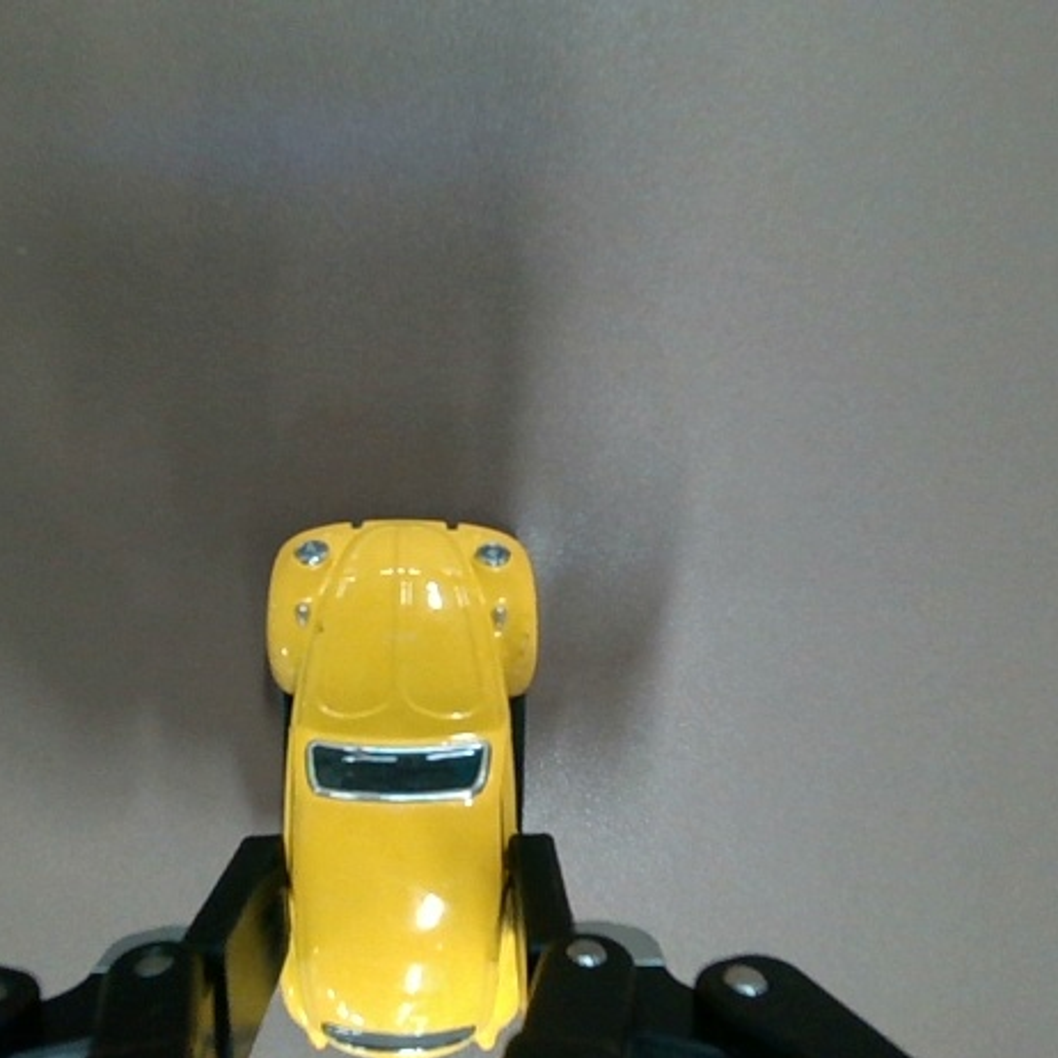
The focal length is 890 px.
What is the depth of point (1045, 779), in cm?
17.5
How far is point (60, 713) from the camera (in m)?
0.17
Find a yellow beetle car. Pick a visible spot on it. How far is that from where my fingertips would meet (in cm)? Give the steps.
Where the fingertips would meet: pixel (400, 876), depth ≈ 16.4 cm
Yellow beetle car: pixel (399, 619), depth ≈ 13.7 cm
Ahead = object depth − fingertip depth = 13.7 − 16.4 = -2.7 cm
Right of the fingertips ≈ 0.2 cm
Down from the fingertips ≈ -5.0 cm
Distance = √(ahead² + right² + down²) = √((-2.7)² + 0.2² + (-5.0)²) = 5.7 cm
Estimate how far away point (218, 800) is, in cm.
16.9
